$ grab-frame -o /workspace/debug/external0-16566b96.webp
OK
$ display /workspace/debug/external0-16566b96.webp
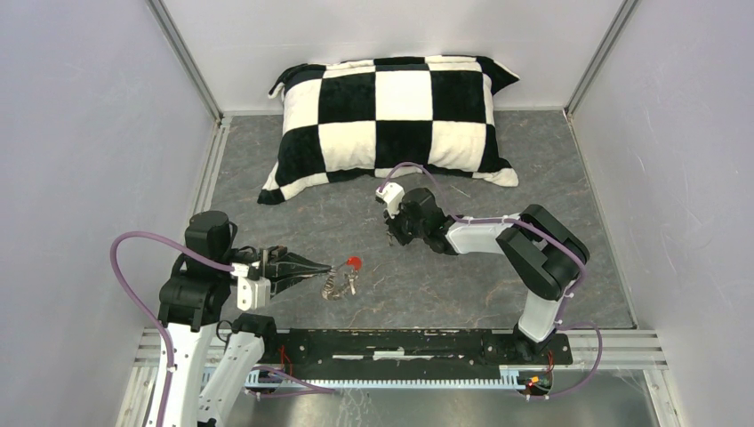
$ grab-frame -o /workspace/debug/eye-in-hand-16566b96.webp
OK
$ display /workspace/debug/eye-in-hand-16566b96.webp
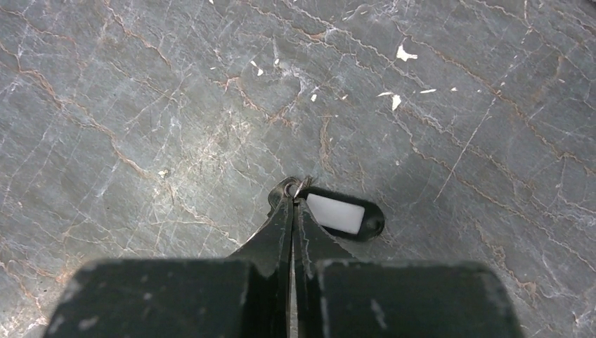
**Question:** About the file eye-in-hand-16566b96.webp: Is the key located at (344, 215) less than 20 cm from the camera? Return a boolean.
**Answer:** True

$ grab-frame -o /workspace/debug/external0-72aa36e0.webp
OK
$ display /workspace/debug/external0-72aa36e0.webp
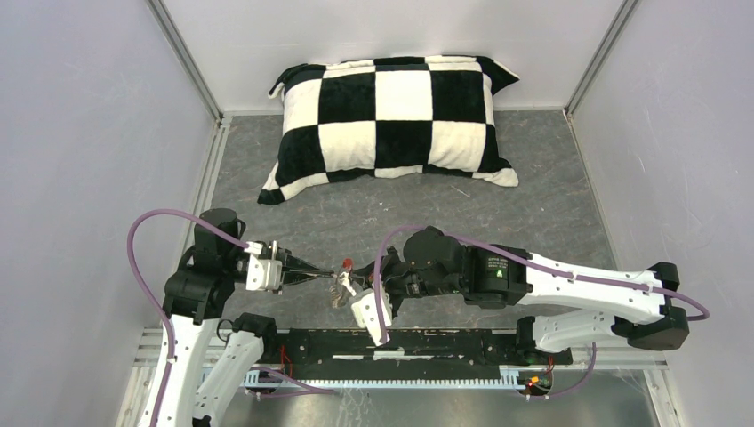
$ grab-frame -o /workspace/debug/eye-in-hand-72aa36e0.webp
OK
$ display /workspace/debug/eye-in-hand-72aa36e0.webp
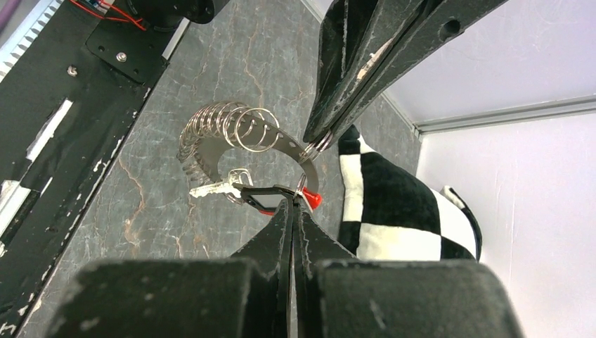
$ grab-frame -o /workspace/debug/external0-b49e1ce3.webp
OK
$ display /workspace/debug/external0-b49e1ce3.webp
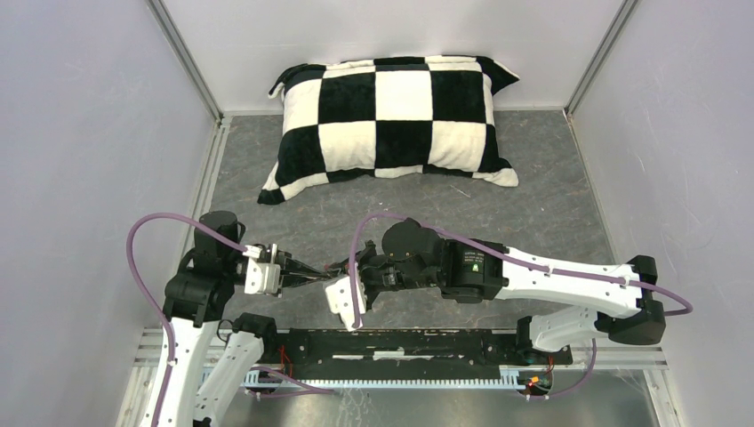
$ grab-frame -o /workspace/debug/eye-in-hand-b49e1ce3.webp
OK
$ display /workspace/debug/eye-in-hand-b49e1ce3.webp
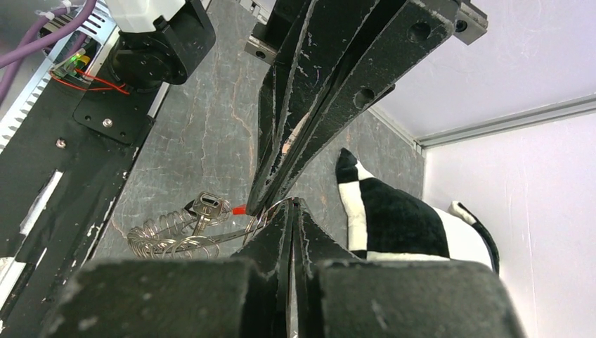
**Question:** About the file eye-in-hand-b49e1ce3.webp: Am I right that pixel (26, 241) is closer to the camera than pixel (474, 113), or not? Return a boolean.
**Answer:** True

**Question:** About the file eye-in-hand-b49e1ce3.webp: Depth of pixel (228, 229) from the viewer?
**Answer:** Approximately 45.8 cm.

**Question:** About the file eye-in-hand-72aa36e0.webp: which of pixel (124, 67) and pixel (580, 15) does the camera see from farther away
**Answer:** I think pixel (580, 15).

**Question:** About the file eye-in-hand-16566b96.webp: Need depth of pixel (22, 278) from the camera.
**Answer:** 16.5 cm or so.

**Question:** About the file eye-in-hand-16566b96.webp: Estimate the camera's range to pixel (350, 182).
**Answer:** I'd say 15.7 cm.

